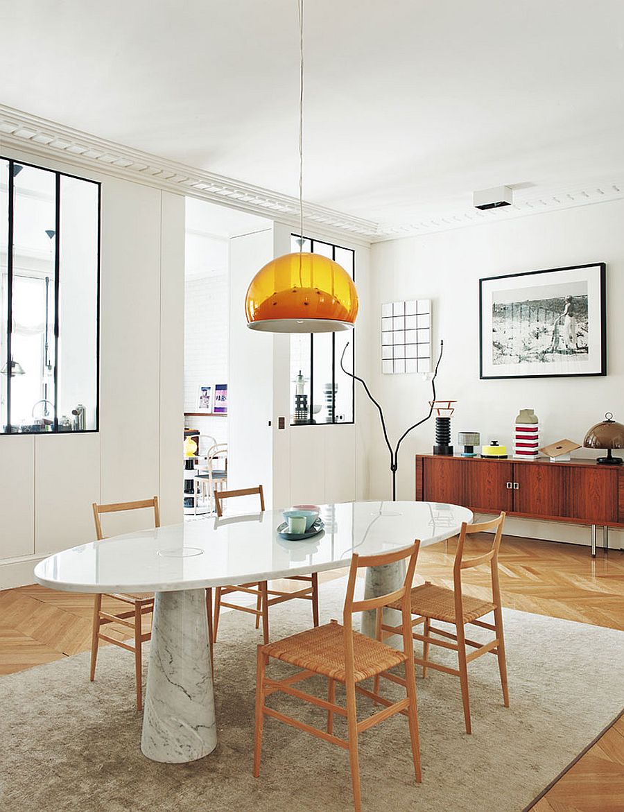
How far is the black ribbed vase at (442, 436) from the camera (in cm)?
664.8
